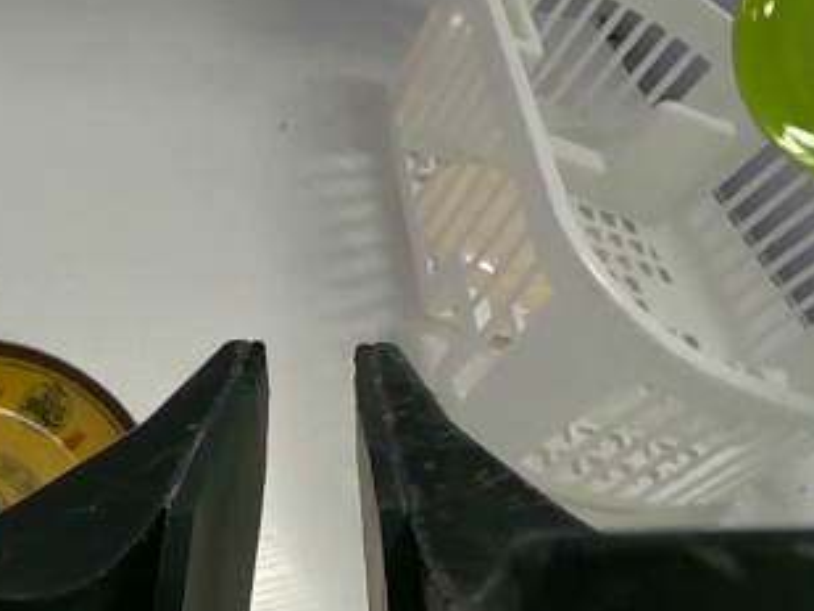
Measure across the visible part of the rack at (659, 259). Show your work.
Actual span ~ 33.5 cm
Edge pixels: (424, 28), (799, 456)
Span in pixels = sqrt((799 - 424)**2 + (456 - 28)**2) = 569 px
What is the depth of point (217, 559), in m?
0.100
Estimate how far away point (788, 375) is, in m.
0.728
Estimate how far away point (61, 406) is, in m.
0.446
